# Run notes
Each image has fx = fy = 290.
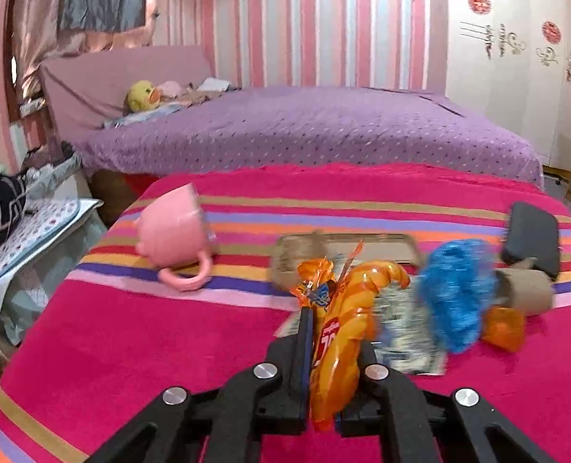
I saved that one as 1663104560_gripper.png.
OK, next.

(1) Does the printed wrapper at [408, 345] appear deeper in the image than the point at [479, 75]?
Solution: Nope.
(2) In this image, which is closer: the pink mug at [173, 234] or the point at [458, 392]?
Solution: The point at [458, 392].
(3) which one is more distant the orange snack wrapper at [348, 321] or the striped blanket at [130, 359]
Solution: The striped blanket.
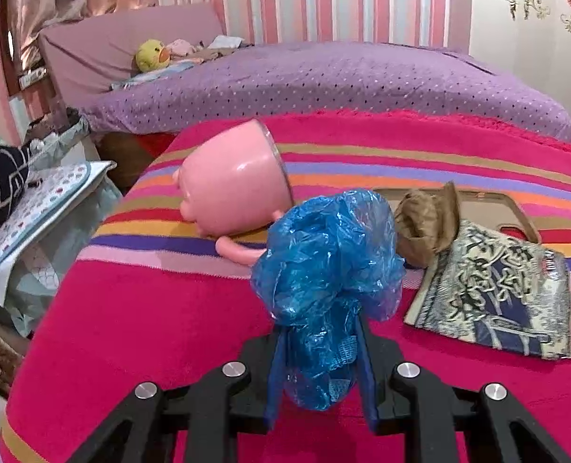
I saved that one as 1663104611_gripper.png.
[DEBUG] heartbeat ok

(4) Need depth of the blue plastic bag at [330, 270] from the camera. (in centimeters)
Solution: 10.5 centimetres.
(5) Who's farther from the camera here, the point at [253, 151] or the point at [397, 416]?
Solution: The point at [253, 151].
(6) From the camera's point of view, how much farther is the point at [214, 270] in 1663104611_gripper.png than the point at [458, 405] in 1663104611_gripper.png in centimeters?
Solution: 13.9 centimetres.
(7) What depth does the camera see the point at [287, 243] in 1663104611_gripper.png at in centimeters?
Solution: 11.0 centimetres.
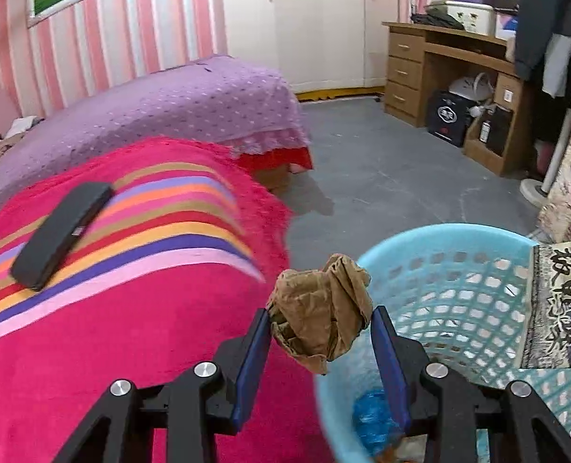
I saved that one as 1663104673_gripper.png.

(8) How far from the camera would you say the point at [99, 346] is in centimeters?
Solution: 15.5 centimetres.
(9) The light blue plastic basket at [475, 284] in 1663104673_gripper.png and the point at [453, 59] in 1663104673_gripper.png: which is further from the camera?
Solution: The point at [453, 59] in 1663104673_gripper.png.
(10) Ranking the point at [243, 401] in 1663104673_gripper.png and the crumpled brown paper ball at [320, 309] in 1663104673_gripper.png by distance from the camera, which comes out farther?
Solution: The crumpled brown paper ball at [320, 309] in 1663104673_gripper.png.
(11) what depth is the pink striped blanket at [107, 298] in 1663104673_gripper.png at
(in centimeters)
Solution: 18.7 centimetres.
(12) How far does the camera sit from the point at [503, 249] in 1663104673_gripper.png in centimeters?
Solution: 21.1 centimetres.
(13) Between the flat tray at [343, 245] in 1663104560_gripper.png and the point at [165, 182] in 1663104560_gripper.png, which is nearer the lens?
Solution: The flat tray at [343, 245] in 1663104560_gripper.png.
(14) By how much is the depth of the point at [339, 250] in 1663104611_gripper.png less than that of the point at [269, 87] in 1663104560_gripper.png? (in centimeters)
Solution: 243.0 centimetres.
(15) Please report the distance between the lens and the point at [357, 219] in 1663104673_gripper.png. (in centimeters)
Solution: 105.2 centimetres.
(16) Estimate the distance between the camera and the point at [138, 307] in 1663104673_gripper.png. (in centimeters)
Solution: 17.9 centimetres.
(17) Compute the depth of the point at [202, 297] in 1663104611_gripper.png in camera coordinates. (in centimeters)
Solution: 18.0 centimetres.
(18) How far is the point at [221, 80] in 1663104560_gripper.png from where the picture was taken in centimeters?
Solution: 262.0 centimetres.
